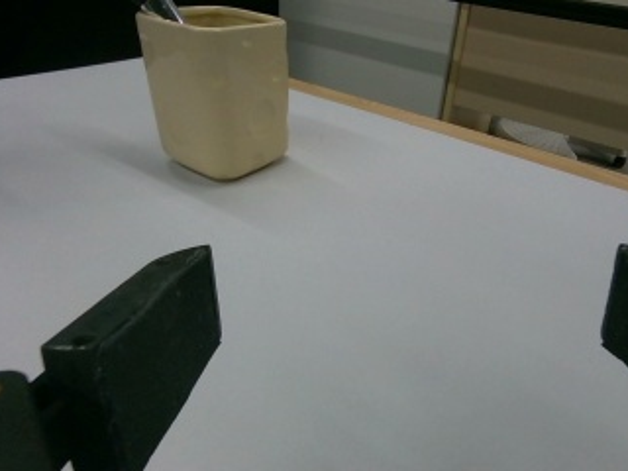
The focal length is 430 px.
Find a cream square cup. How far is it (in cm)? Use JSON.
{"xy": [216, 55], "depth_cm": 27.0}
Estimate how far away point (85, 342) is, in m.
0.058
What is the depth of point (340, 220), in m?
0.296
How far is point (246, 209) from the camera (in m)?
0.298
